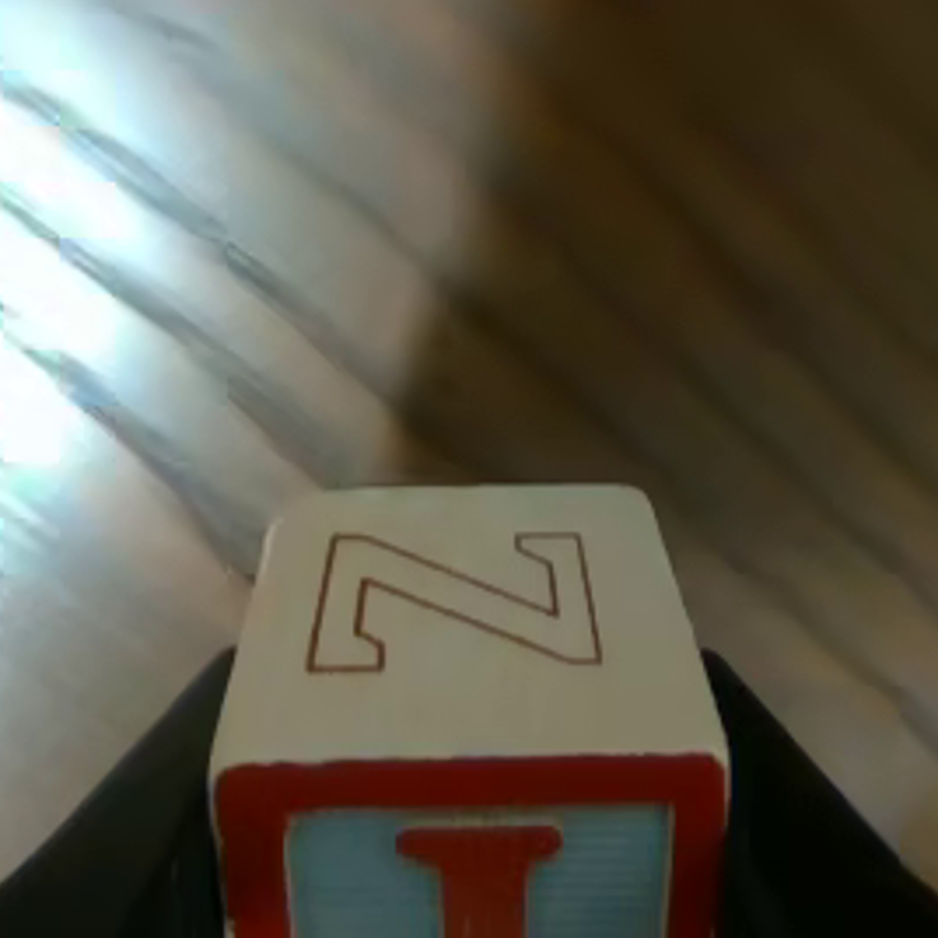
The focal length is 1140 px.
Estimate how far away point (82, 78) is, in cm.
9.9
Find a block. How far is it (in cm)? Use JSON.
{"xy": [470, 764], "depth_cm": 6.6}
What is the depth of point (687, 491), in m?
0.116
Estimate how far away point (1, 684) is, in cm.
12.9
